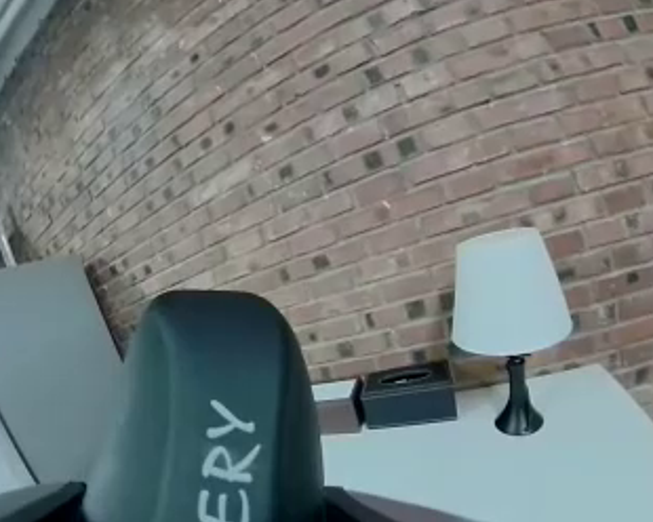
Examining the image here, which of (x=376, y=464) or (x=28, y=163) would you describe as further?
(x=28, y=163)

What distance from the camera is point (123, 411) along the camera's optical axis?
72 mm

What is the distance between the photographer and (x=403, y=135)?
2.490 feet

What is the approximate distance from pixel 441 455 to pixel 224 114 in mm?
958

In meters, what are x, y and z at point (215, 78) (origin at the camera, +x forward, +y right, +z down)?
(0.822, -0.267, -0.518)

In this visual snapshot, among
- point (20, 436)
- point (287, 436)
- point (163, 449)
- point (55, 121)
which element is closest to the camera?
point (163, 449)

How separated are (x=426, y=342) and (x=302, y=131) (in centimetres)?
59.2

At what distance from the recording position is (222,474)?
65 mm

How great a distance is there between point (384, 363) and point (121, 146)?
105.8 centimetres

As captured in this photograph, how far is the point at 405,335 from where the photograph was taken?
2.668 feet

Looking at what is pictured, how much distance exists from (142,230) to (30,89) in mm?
972

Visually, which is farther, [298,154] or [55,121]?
[55,121]

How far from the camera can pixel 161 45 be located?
83.6cm

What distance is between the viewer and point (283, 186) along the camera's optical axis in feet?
2.72

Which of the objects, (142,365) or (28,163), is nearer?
(142,365)

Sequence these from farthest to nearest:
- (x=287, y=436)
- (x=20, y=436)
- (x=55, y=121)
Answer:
(x=55, y=121), (x=20, y=436), (x=287, y=436)

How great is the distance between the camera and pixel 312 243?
834 mm

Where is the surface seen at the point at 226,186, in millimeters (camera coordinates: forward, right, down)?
(861, -264, -215)

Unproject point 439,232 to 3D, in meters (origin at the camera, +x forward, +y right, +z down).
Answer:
(0.770, 0.257, -0.068)

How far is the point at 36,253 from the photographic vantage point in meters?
1.10

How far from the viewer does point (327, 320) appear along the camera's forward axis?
2.797 feet

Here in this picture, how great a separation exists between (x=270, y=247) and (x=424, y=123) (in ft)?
1.55

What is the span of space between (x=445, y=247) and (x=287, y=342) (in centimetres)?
72.8
